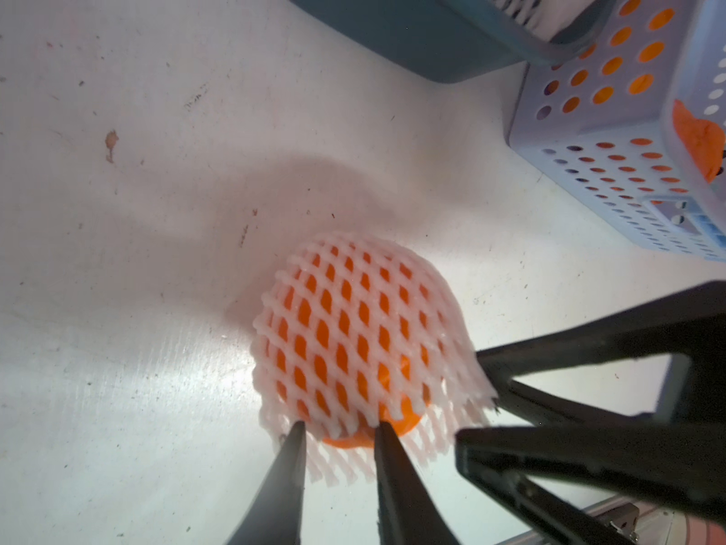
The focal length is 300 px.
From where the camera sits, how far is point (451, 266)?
200 millimetres

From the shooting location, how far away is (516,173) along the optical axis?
0.22m

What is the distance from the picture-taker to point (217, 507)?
147mm

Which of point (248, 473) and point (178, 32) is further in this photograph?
point (248, 473)

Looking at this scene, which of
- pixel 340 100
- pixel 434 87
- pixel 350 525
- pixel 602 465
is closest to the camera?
pixel 602 465

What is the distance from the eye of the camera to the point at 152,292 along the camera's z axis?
11.7 centimetres

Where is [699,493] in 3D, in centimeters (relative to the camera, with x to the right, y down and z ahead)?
(7.3, 4.5, 7.3)

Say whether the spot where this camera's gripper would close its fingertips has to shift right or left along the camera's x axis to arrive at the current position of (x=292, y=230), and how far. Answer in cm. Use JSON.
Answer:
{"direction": "left", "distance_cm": 2.6}

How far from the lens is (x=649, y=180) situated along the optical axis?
191 millimetres

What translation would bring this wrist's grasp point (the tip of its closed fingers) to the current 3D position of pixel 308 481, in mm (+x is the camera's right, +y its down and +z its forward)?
(-24, 62, 77)

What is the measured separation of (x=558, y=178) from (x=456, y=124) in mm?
97

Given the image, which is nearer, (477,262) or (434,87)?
(434,87)

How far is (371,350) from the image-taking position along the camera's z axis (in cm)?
10.2

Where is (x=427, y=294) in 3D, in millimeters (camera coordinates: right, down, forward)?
(24, 7, 117)

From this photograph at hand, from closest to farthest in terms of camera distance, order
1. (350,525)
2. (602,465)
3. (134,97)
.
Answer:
(602,465) → (134,97) → (350,525)

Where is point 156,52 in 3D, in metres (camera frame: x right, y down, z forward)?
(-0.076, -0.076, 0.105)

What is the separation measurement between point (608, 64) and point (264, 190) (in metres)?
0.19

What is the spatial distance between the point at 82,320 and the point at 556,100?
0.26m

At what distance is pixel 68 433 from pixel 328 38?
0.618ft

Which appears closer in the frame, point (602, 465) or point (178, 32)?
point (602, 465)

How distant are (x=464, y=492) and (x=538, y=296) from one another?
0.16 meters

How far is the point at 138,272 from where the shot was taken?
0.372ft

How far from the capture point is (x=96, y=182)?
4.01 inches

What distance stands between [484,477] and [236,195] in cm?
13.6

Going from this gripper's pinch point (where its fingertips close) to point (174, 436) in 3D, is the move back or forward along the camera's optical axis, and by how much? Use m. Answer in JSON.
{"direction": "forward", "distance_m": 0.035}

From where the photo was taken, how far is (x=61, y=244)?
0.327 ft

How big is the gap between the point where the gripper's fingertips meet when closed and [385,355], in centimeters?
2.8
